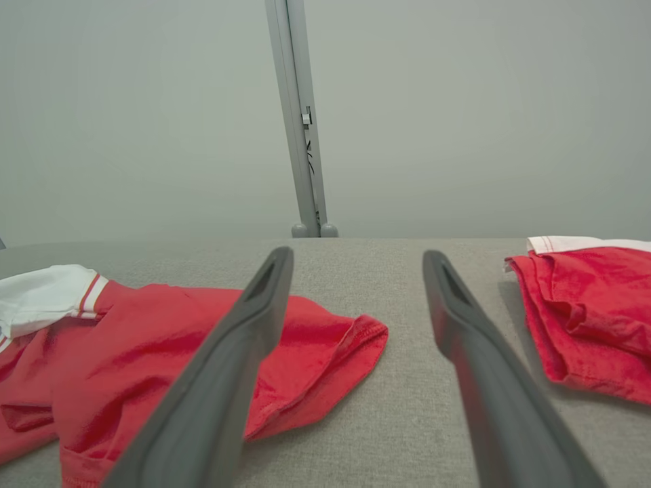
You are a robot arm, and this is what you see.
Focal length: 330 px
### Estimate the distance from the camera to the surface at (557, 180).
601 mm

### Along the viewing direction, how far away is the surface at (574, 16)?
473 mm

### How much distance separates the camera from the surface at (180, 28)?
637 mm

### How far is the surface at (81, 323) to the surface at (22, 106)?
789 mm

